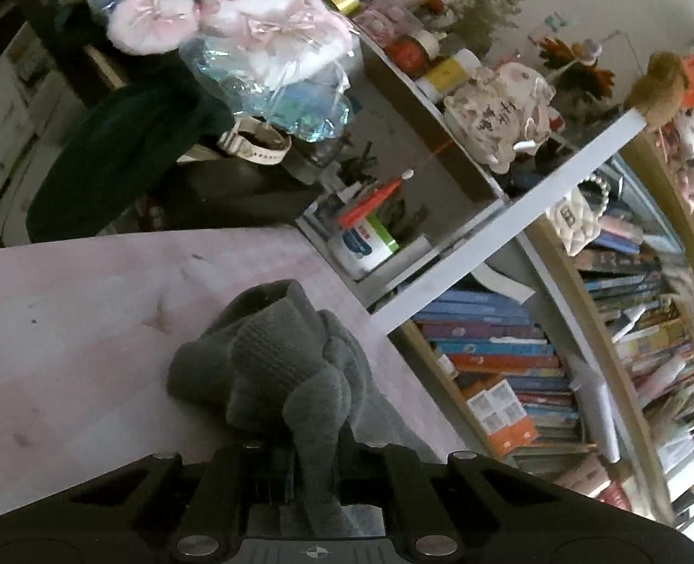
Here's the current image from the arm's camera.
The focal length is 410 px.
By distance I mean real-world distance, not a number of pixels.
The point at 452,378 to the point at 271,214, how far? 42.4 cm
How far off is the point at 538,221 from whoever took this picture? 61.7 cm
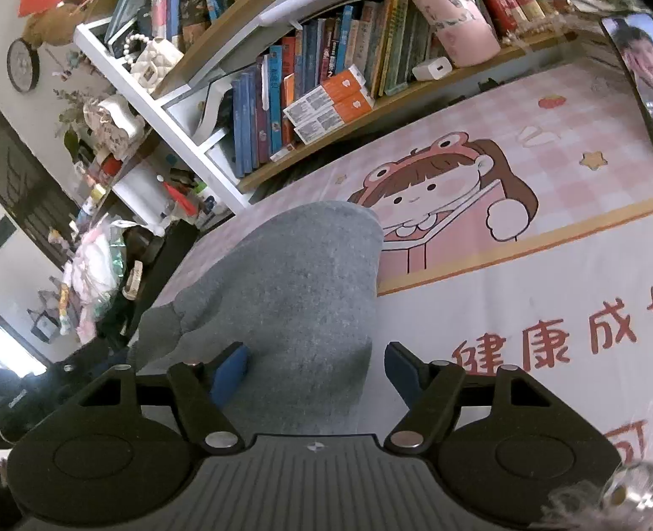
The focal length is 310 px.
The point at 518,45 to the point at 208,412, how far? 53.8 cm
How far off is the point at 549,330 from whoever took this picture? 12.7 cm
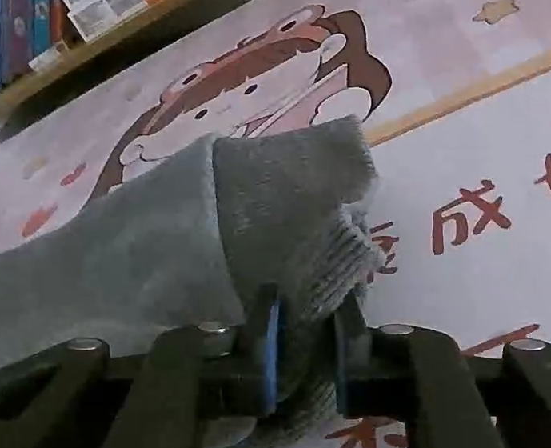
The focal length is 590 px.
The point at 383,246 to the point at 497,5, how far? 16.5 cm
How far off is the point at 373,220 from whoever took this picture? 20.9 cm
